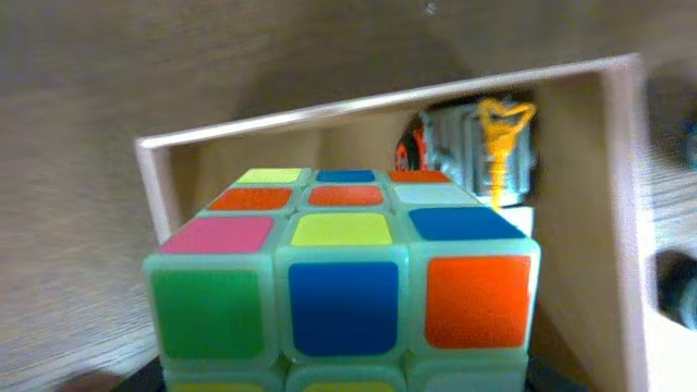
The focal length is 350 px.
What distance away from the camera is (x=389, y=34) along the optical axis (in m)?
0.235

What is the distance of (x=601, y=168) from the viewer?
0.155 m

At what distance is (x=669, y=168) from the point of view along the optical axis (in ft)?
0.884

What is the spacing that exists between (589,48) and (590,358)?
209 millimetres

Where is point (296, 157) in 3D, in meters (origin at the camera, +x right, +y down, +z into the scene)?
(-0.036, -0.027, 0.236)

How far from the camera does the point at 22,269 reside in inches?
8.86

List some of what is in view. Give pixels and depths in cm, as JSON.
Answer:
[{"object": "truck", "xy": [474, 147], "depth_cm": 16.6}, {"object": "colourful puzzle cube", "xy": [343, 284], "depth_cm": 5.5}]

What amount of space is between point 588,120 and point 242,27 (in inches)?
7.94

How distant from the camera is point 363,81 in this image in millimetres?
236

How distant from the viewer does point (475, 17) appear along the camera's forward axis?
24.0 centimetres

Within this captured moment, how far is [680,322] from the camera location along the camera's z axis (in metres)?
0.265

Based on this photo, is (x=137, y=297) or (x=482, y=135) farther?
(x=137, y=297)

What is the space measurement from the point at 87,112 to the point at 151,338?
15.3cm

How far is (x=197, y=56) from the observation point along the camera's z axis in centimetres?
22.3

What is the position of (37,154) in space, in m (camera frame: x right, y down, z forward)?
(-0.196, -0.027, 0.219)

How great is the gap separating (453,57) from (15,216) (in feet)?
0.993

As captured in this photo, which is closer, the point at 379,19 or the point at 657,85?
the point at 379,19

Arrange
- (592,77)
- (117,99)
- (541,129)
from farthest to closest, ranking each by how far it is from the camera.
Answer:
(117,99) > (541,129) > (592,77)
